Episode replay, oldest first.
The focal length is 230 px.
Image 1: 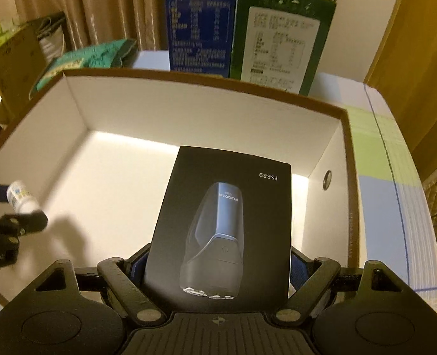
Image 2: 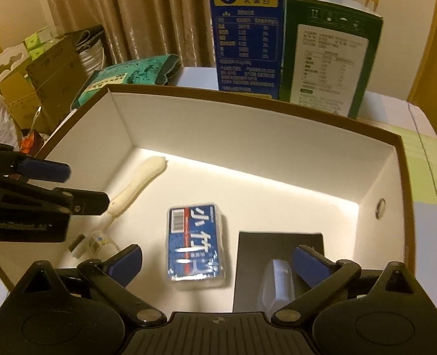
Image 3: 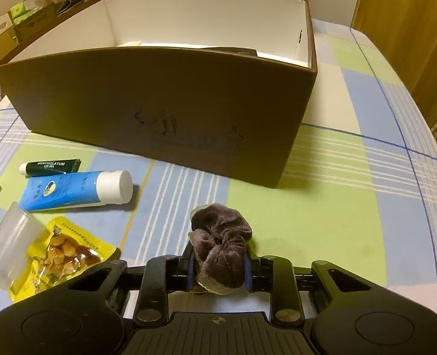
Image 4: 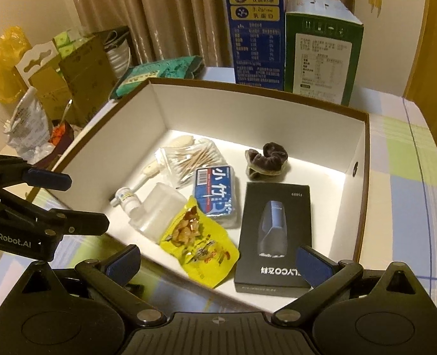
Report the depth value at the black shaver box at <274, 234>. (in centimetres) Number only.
23
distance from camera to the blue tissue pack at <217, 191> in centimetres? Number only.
29
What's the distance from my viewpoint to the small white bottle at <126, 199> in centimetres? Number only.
31
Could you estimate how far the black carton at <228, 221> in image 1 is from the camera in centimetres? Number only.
11
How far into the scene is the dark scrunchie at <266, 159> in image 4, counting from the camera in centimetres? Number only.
30
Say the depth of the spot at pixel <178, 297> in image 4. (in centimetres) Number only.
24
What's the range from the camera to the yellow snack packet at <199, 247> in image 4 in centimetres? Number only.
25
